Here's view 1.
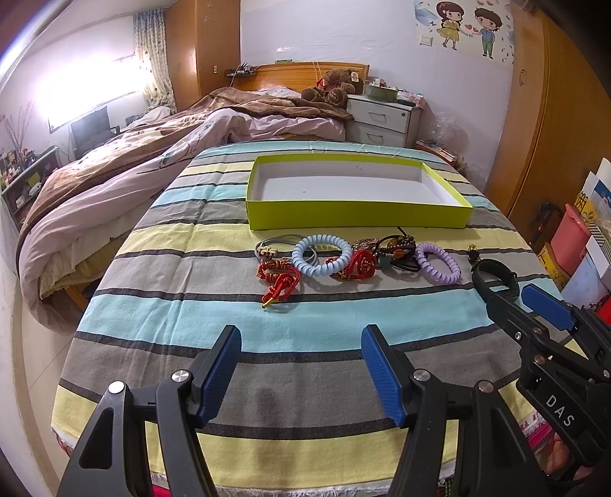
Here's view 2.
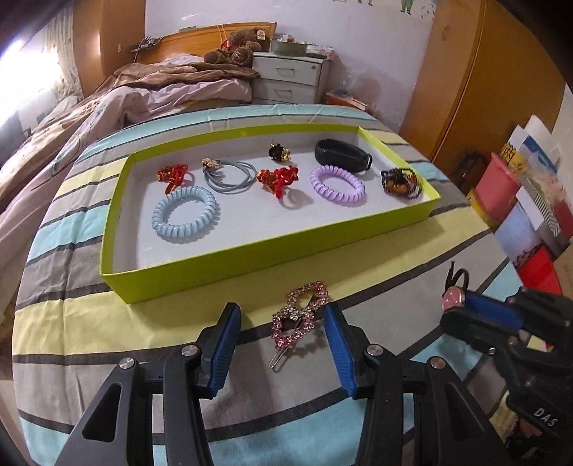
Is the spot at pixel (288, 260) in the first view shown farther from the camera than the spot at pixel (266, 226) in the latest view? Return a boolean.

true

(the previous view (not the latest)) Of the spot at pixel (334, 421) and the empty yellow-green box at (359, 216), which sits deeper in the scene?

the empty yellow-green box at (359, 216)

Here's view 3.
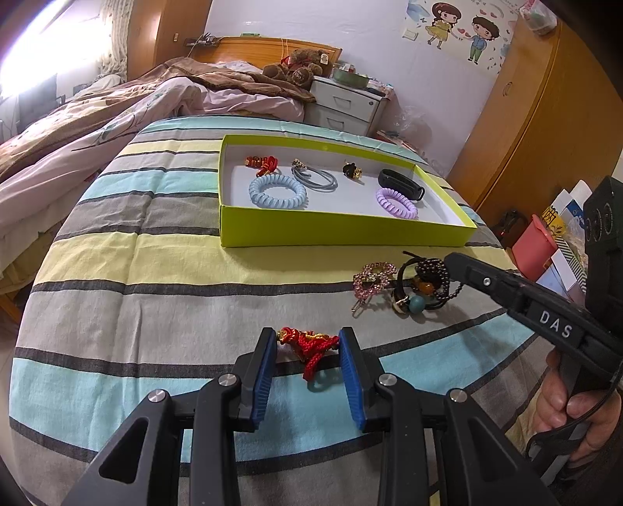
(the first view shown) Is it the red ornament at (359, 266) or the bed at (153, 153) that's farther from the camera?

the bed

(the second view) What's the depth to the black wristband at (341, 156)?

21.2 centimeters

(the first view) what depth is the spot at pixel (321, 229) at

24.5 centimeters

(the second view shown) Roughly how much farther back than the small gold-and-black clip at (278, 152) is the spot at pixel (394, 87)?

88.3 centimeters

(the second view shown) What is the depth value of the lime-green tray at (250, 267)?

13.5 centimeters

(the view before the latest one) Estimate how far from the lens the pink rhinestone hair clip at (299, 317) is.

12.3 centimeters

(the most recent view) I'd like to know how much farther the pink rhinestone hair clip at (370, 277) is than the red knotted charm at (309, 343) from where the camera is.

5.7 centimeters

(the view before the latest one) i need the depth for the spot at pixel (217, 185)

18.8 centimeters

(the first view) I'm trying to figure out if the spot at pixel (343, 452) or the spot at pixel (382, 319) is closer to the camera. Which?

the spot at pixel (343, 452)

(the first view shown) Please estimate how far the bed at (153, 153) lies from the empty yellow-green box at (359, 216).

85.0 centimeters

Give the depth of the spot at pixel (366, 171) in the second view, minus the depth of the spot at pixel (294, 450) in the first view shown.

13.1 centimeters

